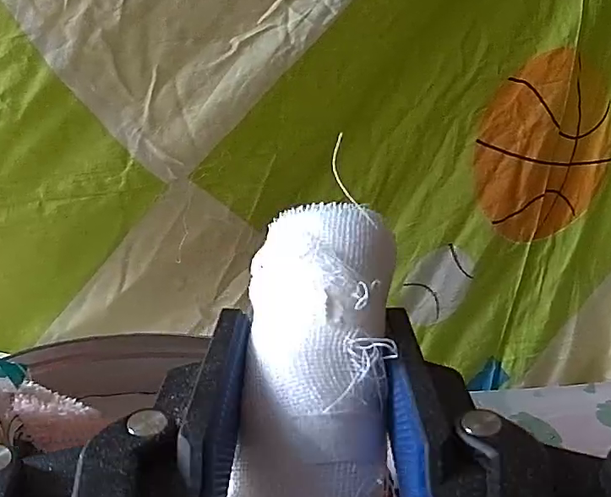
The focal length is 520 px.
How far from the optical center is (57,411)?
0.723ft

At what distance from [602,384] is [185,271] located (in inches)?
15.89

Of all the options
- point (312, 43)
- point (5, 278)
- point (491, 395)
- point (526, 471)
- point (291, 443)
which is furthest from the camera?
point (491, 395)

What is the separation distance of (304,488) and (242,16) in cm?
32.9

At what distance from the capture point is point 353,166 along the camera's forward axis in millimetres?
396

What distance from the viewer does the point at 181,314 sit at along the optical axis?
42.1 centimetres

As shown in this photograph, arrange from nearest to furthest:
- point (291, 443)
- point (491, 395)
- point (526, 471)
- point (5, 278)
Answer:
point (526, 471)
point (291, 443)
point (5, 278)
point (491, 395)

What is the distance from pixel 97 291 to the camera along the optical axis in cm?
40.5

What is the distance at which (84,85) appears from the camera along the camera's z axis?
0.339 m

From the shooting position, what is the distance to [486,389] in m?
0.445

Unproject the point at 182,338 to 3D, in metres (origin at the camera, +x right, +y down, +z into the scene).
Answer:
(-0.088, 0.066, 0.365)

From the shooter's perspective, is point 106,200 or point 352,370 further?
point 106,200

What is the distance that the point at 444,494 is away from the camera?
0.069 meters

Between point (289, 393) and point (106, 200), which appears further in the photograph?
point (106, 200)

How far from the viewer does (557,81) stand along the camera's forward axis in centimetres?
37.6

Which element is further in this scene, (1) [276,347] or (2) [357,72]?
(2) [357,72]

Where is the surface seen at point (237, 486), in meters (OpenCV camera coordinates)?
(-0.014, 0.049, 0.098)

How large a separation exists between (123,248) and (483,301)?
29.8 cm

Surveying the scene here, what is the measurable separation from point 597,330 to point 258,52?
1.285 ft

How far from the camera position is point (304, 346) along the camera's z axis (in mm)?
102

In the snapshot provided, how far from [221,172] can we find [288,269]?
0.279 meters

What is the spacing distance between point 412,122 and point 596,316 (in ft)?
0.838

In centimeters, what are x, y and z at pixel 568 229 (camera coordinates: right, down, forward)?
(22.7, -1.2, 41.0)
